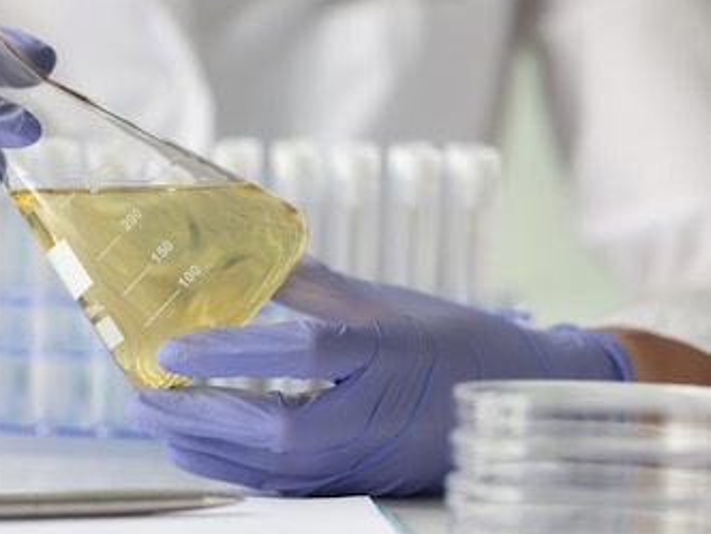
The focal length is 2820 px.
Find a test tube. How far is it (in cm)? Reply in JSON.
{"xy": [472, 224], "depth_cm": 112.4}
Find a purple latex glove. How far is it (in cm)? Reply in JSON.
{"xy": [365, 393], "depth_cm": 95.8}
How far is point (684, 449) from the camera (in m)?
0.861
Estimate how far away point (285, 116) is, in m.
1.444
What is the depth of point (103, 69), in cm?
141.9
